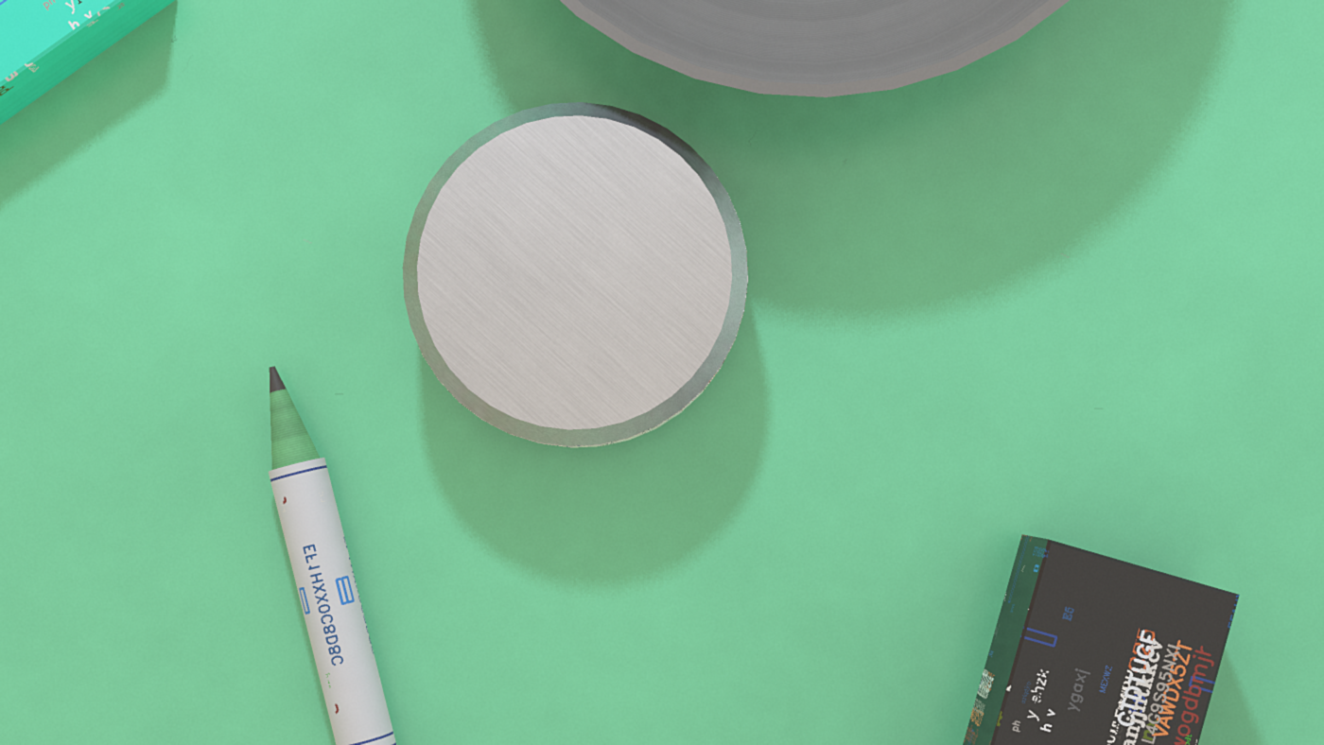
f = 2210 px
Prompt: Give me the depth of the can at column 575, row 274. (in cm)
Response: 54.0 cm.

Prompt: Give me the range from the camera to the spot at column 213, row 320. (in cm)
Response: 57.5 cm.

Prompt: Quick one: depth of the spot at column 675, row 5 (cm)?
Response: 55.8 cm.

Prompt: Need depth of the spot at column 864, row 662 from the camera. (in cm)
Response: 57.1 cm.

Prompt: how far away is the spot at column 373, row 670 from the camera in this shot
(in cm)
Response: 56.0 cm.

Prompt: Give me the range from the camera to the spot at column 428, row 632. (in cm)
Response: 57.1 cm.

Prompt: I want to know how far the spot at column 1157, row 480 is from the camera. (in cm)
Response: 57.3 cm.

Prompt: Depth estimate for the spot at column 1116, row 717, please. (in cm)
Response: 53.0 cm.

